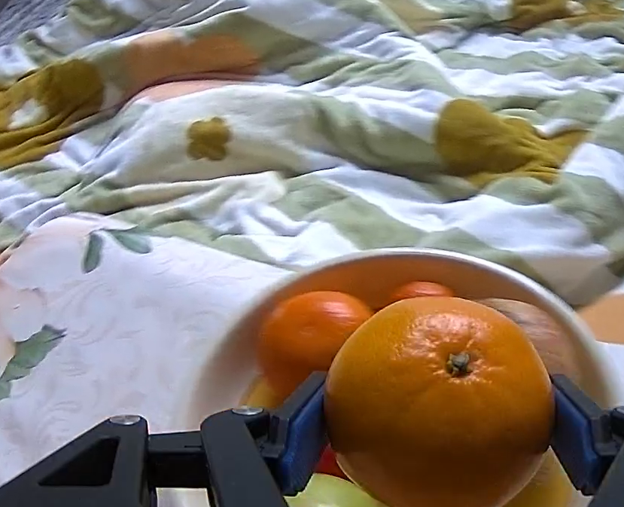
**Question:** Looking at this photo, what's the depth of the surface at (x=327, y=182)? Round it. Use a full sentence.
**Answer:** The surface at (x=327, y=182) is at a depth of 66 cm.

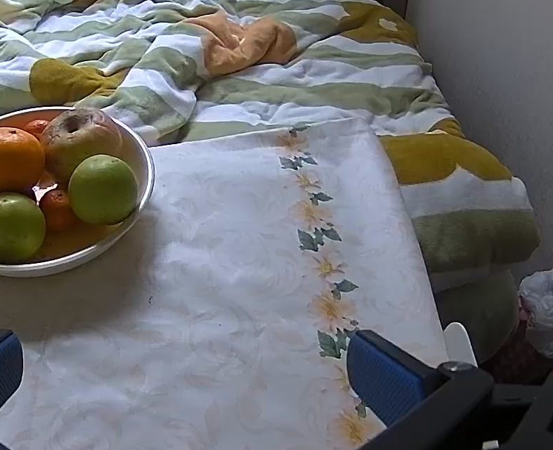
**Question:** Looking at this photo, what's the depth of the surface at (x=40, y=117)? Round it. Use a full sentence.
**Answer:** The surface at (x=40, y=117) is at a depth of 45 cm.

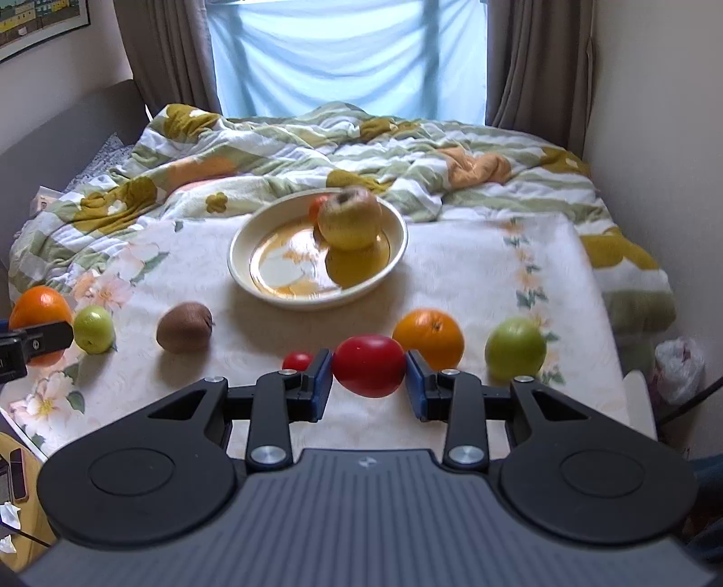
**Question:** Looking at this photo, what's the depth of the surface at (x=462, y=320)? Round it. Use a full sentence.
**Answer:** The surface at (x=462, y=320) is at a depth of 31 cm.

